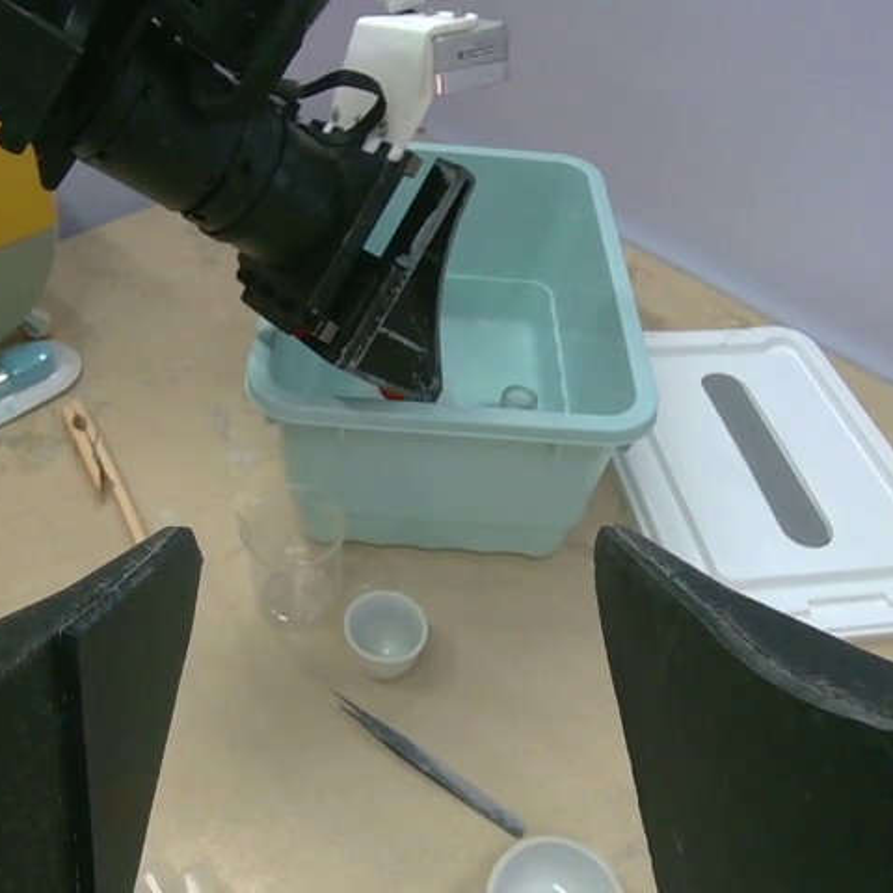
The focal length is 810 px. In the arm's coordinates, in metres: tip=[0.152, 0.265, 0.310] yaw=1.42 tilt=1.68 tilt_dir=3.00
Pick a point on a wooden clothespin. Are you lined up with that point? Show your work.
Wooden clothespin: at (101, 469)
Going straight down, the gripper lands: below the picture
Error right in the picture ≈ -0.191 m
Error up in the picture ≈ 0.285 m
Picture right, in the arm's axes = (cos(yaw), sin(yaw)) = (cos(1.42), sin(1.42)) = (0.150, 0.989)
Picture up, in the arm's axes = (-sin(yaw), cos(yaw)) = (-0.989, 0.150)
Move = error right × picture right + error up × picture up = -0.191 × (0.150, 0.989) + 0.285 × (-0.989, 0.150) = (-0.311, -0.146) m
Target = tip + move = (0.152, 0.265) + (-0.311, -0.146) = (-0.159, 0.119) m
Length of the move = √((-0.311)² + (-0.146)²) = 0.344 m
Lined up (within 0.02 m)? 0.344 ≥ 0.02, so no
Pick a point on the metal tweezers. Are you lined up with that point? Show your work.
Metal tweezers: at (397, 743)
Going straight down, the gripper lands: below the picture
Error right in the picture ≈ 0.012 m
Error up in the picture ≈ 0.104 m
Picture right, in the arm's axes = (cos(yaw), sin(yaw)) = (cos(1.42), sin(1.42)) = (0.150, 0.989)
Picture up, in the arm's axes = (-sin(yaw), cos(yaw)) = (-0.989, 0.150)
Move = error right × picture right + error up × picture up = 0.012 × (0.150, 0.989) + 0.104 × (-0.989, 0.150) = (-0.101, 0.027) m
Target = tip + move = (0.152, 0.265) + (-0.101, 0.027) = (0.051, 0.292) m
Length of the move = √((-0.101)² + 0.027²) = 0.105 m
Lined up (within 0.02 m)? 0.105 ≥ 0.02, so no
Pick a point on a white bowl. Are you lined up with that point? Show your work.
White bowl: at (386, 622)
Going straight down, the gripper lands: below the picture
Error right in the picture ≈ 0.003 m
Error up in the picture ≈ 0.163 m
Picture right, in the arm's axes = (cos(yaw), sin(yaw)) = (cos(1.42), sin(1.42)) = (0.150, 0.989)
Picture up, in the arm's axes = (-sin(yaw), cos(yaw)) = (-0.989, 0.150)
Move = error right × picture right + error up × picture up = 0.003 × (0.150, 0.989) + 0.163 × (-0.989, 0.150) = (-0.161, 0.027) m
Target = tip + move = (0.152, 0.265) + (-0.161, 0.027) = (-0.009, 0.292) m
Length of the move = √((-0.161)² + 0.027²) = 0.163 m
Lined up (within 0.02 m)? 0.163 ≥ 0.02, so no
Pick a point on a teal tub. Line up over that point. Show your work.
Teal tub: at (462, 473)
Going straight down, the gripper lands: below the picture
Error right in the picture ≈ 0.042 m
Error up in the picture ≈ 0.214 m
Picture right, in the arm's axes = (cos(yaw), sin(yaw)) = (cos(1.42), sin(1.42)) = (0.150, 0.989)
Picture up, in the arm's axes = (-sin(yaw), cos(yaw)) = (-0.989, 0.150)
Move = error right × picture right + error up × picture up = 0.042 × (0.150, 0.989) + 0.214 × (-0.989, 0.150) = (-0.205, 0.074) m
Target = tip + move = (0.152, 0.265) + (-0.205, 0.074) = (-0.053, 0.339) m
Length of the move = √((-0.205)² + 0.074²) = 0.218 m
Already lined up (within 0.02 m)? 0.218 ≥ 0.02, so no
